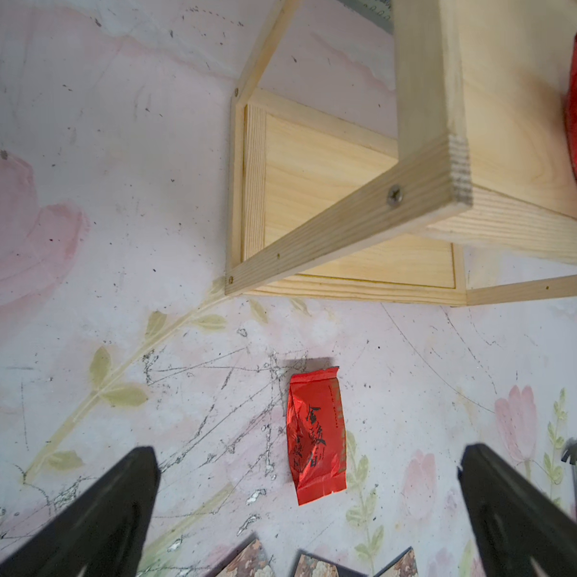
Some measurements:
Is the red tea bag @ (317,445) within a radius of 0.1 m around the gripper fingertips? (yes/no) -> no
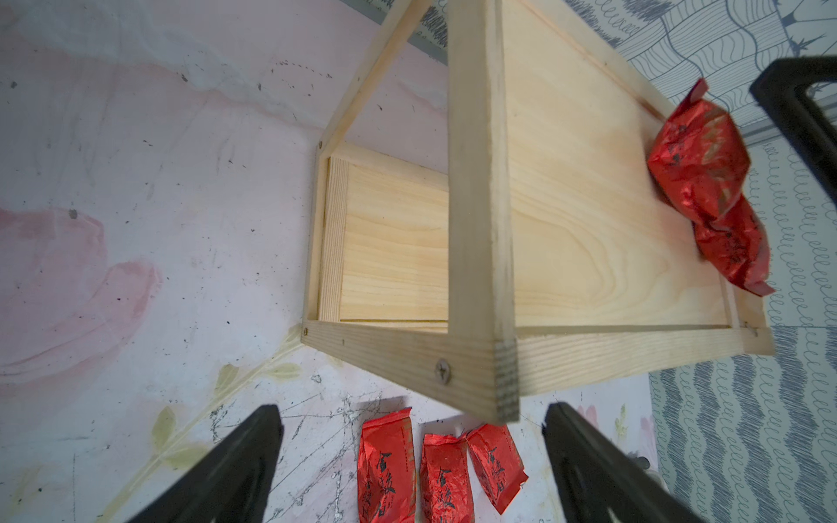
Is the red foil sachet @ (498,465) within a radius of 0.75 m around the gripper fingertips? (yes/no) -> yes
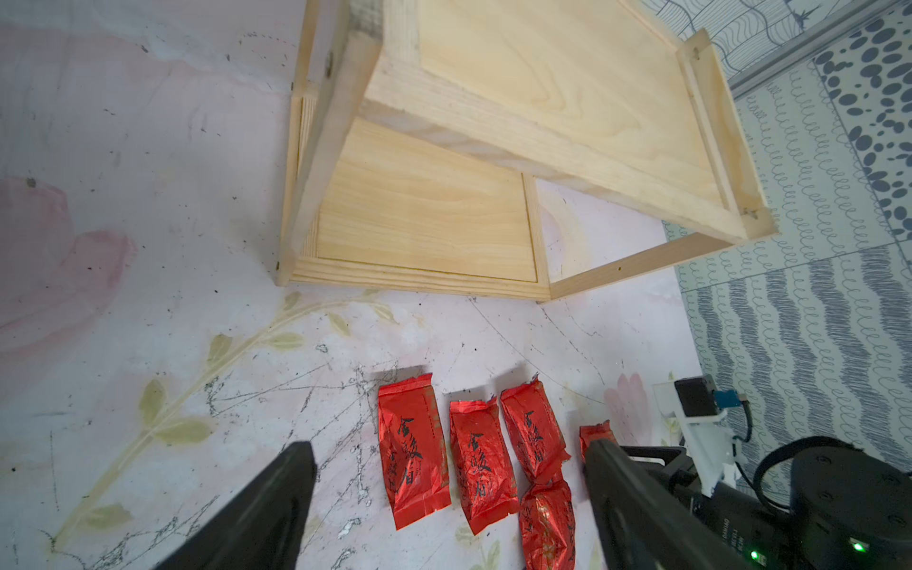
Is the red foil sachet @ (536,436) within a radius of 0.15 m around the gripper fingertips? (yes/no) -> no
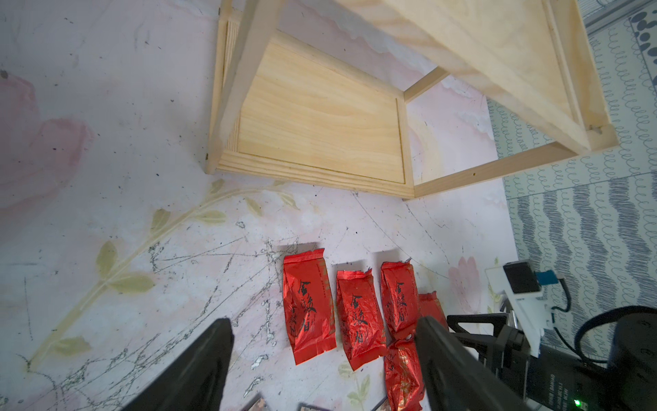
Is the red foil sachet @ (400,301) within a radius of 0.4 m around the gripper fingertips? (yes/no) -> yes
